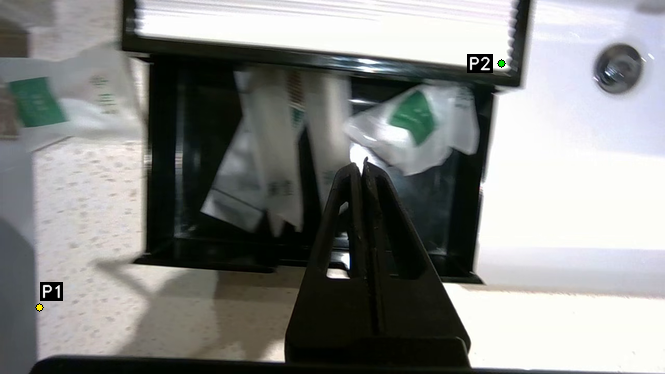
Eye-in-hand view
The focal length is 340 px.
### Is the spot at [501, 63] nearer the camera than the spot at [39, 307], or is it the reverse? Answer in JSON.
{"value": "spot at [501, 63]"}

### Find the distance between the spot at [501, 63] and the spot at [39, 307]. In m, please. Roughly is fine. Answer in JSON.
{"value_m": 0.37}

